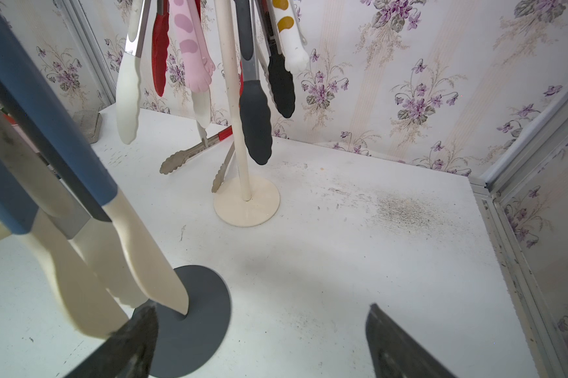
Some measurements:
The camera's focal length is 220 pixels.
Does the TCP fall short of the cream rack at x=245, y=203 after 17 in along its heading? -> no
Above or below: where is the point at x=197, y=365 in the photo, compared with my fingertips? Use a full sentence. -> The point at x=197, y=365 appears below the fingertips in the photo.
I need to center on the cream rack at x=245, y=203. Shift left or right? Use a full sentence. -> To center on the cream rack at x=245, y=203, the arm must translate left.
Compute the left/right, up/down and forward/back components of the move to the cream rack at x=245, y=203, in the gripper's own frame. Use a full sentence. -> In the end effector's own frame, reaching the cream rack at x=245, y=203 takes a move of 1.1 in left, 5.1 in down and 13.3 in forward.
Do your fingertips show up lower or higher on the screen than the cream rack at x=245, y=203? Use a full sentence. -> The fingertips are lower in the photo.
